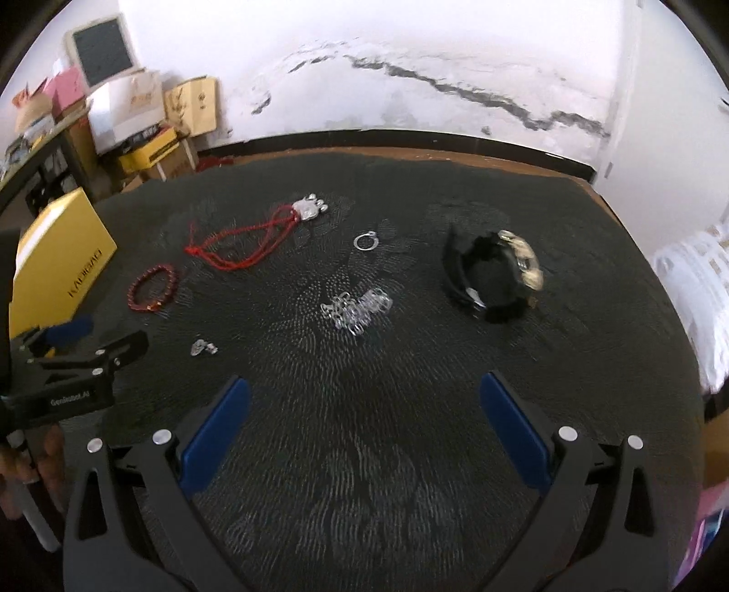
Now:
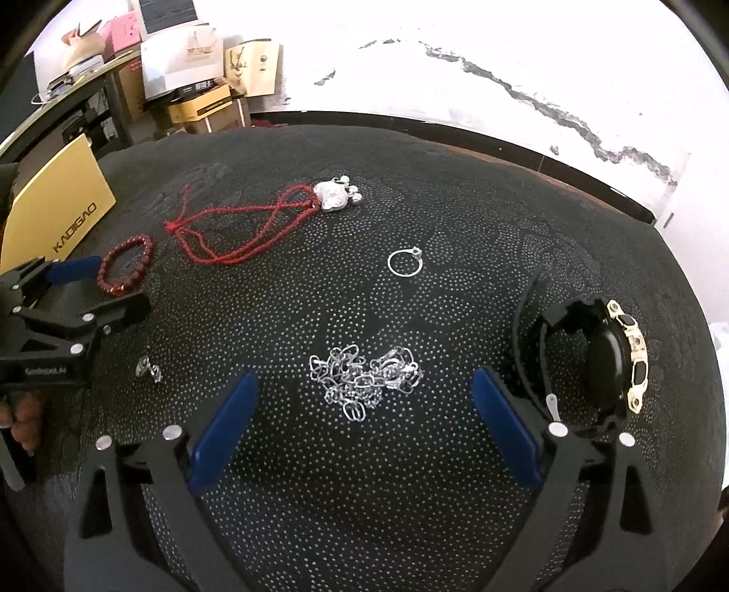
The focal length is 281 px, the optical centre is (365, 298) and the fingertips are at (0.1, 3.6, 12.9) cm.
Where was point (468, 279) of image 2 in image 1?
[409, 243]
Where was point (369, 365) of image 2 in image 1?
[358, 301]
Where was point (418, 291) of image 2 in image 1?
[378, 256]
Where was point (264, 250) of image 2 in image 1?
[269, 254]
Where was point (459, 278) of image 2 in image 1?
[402, 244]
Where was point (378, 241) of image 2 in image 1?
[345, 233]
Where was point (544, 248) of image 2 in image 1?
[461, 213]
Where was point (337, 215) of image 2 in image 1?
[313, 222]
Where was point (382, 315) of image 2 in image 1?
[358, 274]
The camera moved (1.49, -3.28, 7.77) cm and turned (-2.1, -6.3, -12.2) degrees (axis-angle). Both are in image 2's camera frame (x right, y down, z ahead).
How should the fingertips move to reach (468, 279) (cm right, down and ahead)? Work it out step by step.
Match in image 1: (409, 243)
Lens distortion: small
With the camera's turn undone = (409, 243) rotated by (2.1, 6.3, 12.2) degrees = (454, 245)
Disparity in y = 245 - 279 = -34 px
Pixels from centre = 245 - 298 = -53 px
Depth = (focal length · move down - pixels from centre · move ahead) / disparity = (281 · (-3.28) - (-53) · 7.77) / (-34) = (-921.68 - (-411.81)) / (-34) = -509.87 / (-34) = 15.0 cm
Right of the camera ≈ 5.8 cm
Down from the camera ≈ -1.1 cm
Offset = (right, down, depth) - fingertips = (5.8, -1.1, 15.0) - (0.1, 3.6, 12.9) = (5.7, -4.7, 2.1) cm
Between the fingers? no
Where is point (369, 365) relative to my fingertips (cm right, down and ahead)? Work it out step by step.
Match in image 1: (358, 301)
Lens distortion: small
With the camera's turn undone = (358, 301) rotated by (2.1, 6.3, 12.2) degrees = (389, 292)
Disparity in y = 292 - 365 = -73 px
Pixels from centre = 292 - 298 = -6 px
Depth = (focal length · move down - pixels from centre · move ahead) / disparity = (281 · (-3.28) - (-6) · 7.77) / (-73) = (-921.68 - (-46.62)) / (-73) = -875.06 / (-73) = 12.0 cm
Right of the camera = (x - centre x) · depth / focal length = (369 - 365) · 12.0 / 281 = 0.2 cm
Down from the camera = (y - centre y) · depth / focal length = (365 - 298) · 12.0 / 281 = 2.9 cm
Offset = (right, down, depth) - fingertips = (0.2, 2.9, 12.0) - (0.1, 3.6, 12.9) = (0.1, -0.7, -0.9) cm
Between the fingers? yes
